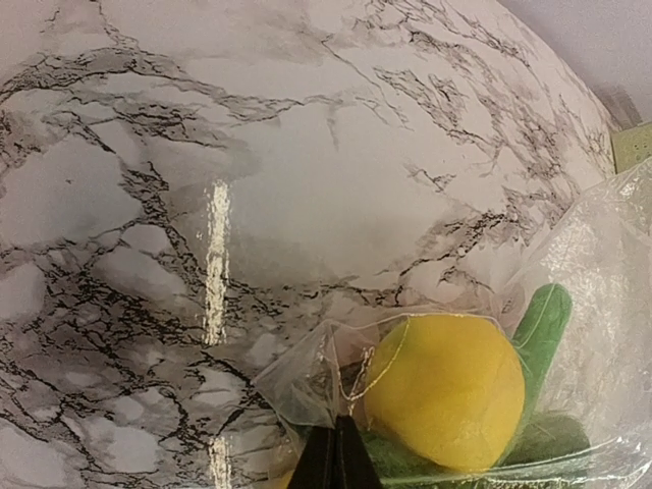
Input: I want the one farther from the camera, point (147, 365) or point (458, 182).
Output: point (458, 182)
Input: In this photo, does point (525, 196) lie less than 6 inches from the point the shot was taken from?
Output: no
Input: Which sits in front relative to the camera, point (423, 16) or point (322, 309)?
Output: point (322, 309)
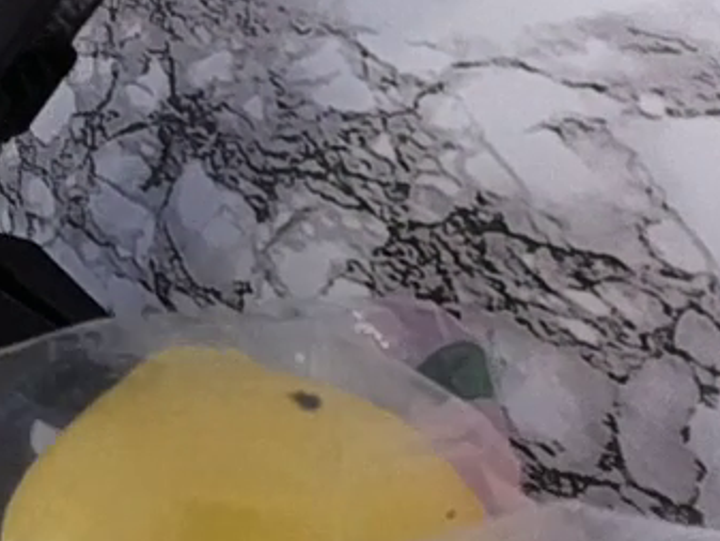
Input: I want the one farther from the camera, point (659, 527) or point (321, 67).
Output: point (321, 67)
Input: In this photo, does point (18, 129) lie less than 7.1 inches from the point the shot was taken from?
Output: yes
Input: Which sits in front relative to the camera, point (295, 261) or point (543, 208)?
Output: point (543, 208)
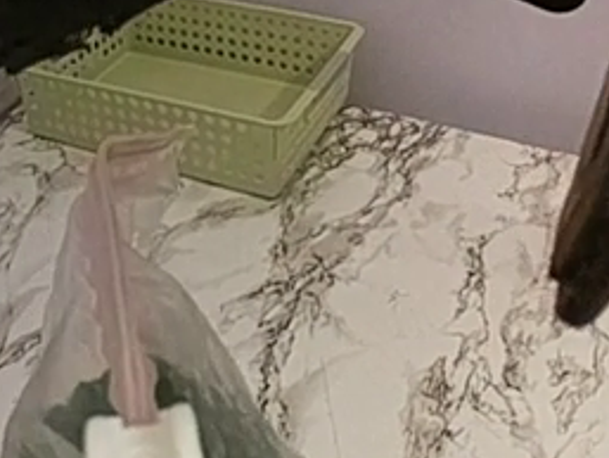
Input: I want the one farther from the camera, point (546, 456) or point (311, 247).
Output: point (311, 247)
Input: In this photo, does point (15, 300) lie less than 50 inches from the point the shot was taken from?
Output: yes
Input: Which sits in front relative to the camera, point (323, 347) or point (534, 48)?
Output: point (323, 347)
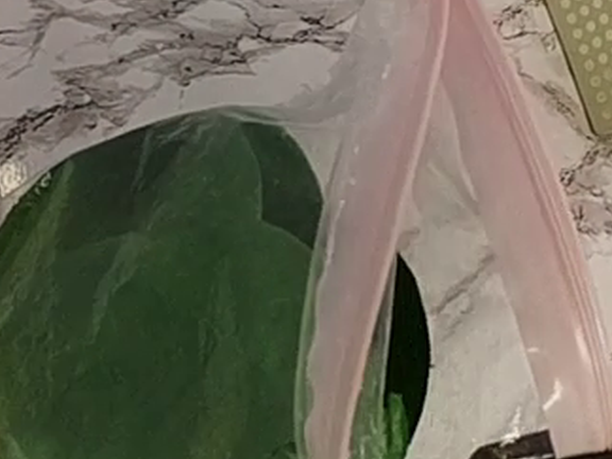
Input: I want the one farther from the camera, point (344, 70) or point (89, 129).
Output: point (344, 70)
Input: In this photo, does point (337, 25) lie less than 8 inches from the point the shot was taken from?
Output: no
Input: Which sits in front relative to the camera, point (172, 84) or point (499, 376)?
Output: point (172, 84)
